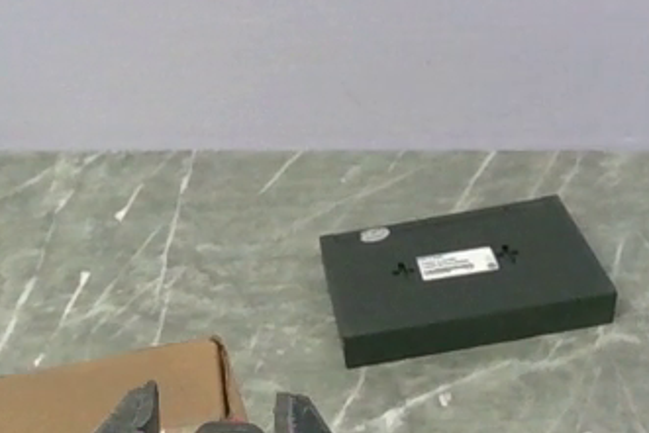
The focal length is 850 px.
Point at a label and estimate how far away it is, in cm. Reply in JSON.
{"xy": [471, 261], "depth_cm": 51.9}
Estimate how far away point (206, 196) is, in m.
0.660
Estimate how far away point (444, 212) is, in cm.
59.9
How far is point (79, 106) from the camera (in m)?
0.724
